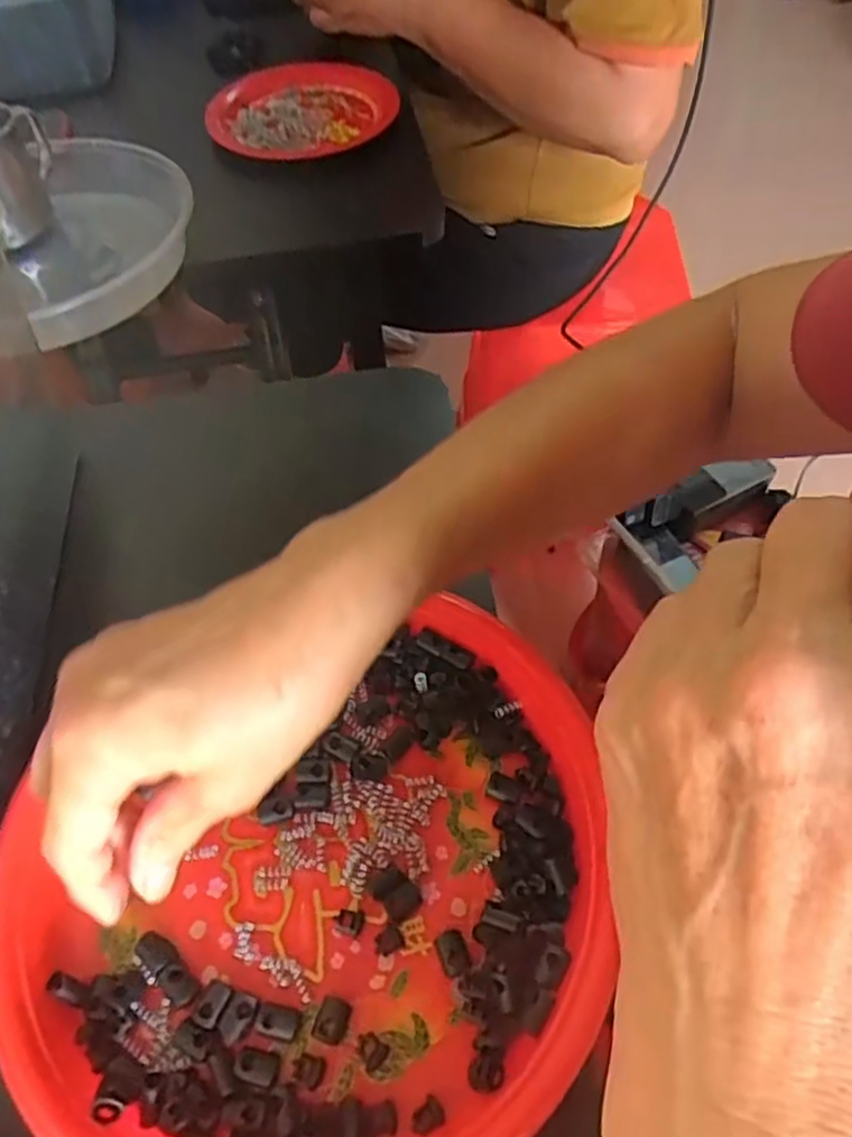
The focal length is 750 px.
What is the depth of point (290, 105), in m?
0.631
